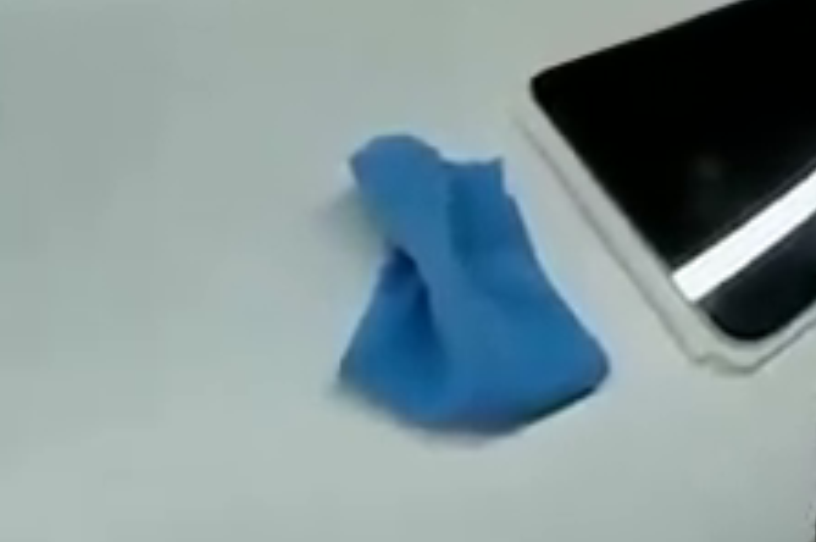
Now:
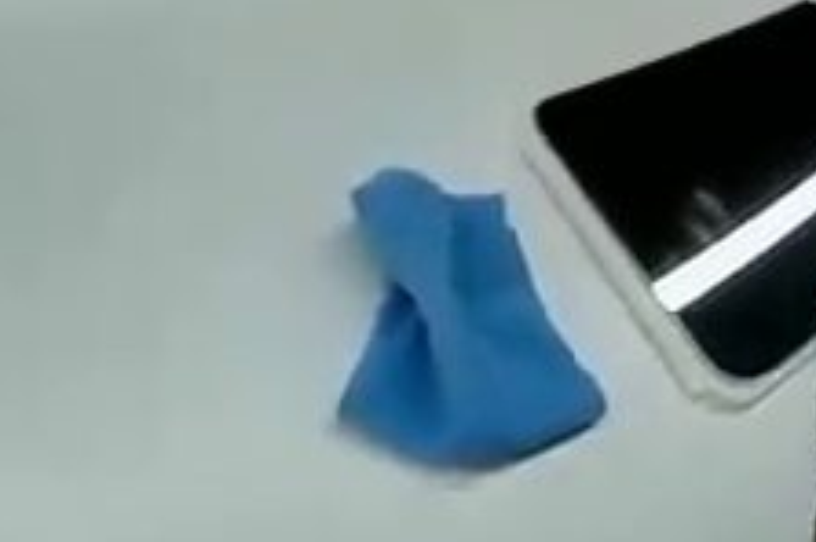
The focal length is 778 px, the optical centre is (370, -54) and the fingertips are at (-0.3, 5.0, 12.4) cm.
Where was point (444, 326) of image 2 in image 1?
[445, 290]
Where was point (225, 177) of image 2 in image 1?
[223, 150]
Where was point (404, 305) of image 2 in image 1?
[405, 269]
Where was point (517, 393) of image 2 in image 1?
[520, 356]
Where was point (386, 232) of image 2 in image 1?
[385, 198]
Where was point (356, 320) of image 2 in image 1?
[357, 282]
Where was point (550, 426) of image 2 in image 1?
[554, 389]
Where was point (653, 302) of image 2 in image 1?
[653, 267]
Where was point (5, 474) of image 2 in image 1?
[2, 454]
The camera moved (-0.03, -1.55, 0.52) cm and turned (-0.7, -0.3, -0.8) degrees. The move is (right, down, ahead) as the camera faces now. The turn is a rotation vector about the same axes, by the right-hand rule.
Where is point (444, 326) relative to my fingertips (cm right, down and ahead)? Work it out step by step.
Match in image 1: (445, 290)
Lens distortion: too large to triangulate
Depth ≈ 24.5 cm
Right of the camera ≈ 2.5 cm
Down from the camera ≈ 13.1 cm
From the fingertips = (right, down, depth) − fingertips = (2.5, 13.1, 24.5) − (-0.3, 5.0, 12.4) = (2.8, 8.1, 12.1) cm
Between the fingers? no
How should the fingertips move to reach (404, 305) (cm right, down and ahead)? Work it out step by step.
Match in image 1: (405, 269)
Lens distortion: too large to triangulate
Depth ≈ 25.8 cm
Right of the camera ≈ 1.2 cm
Down from the camera ≈ 12.9 cm
From the fingertips = (right, down, depth) − fingertips = (1.2, 12.9, 25.8) − (-0.3, 5.0, 12.4) = (1.5, 7.9, 13.4) cm
Between the fingers? no
